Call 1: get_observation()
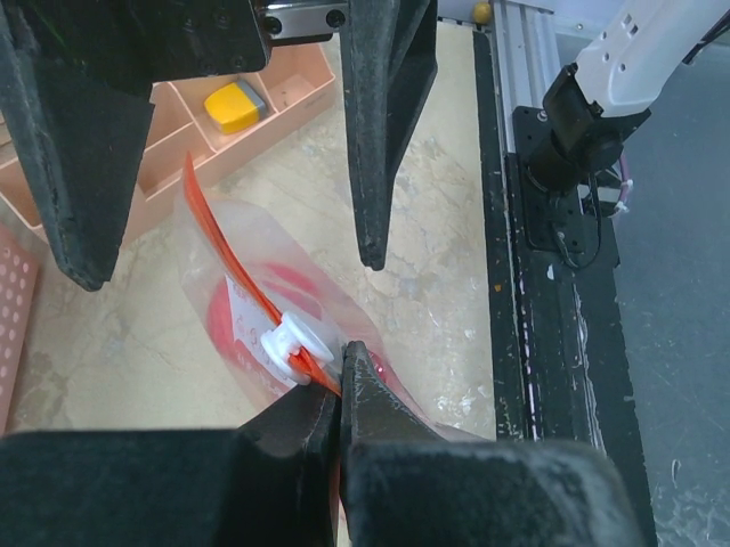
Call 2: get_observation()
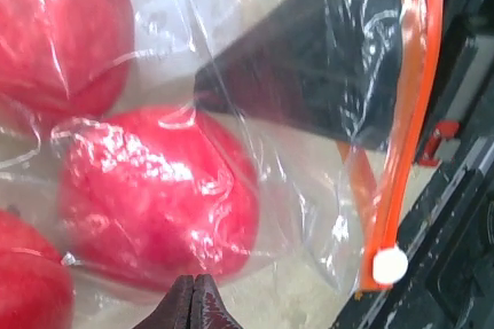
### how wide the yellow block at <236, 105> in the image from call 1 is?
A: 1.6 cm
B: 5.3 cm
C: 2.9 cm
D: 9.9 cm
B

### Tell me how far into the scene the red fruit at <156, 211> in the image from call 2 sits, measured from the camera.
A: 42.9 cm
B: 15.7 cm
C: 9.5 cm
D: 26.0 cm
B

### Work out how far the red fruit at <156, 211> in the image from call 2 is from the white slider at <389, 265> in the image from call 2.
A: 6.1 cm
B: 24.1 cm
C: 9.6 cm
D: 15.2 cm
C

